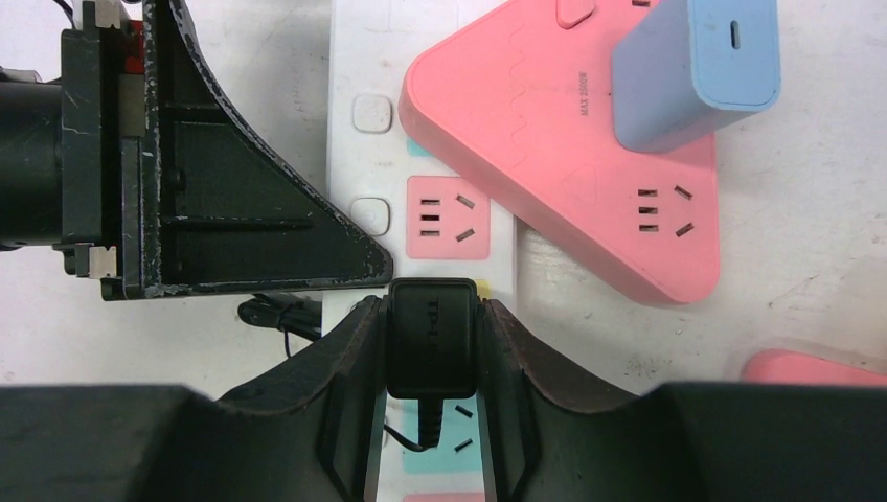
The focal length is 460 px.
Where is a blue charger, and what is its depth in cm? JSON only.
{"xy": [697, 78], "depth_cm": 12.3}
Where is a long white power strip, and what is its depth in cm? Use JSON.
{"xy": [445, 230], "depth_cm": 18.6}
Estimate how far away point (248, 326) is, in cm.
25.4
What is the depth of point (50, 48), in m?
0.313
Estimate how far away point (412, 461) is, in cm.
18.6
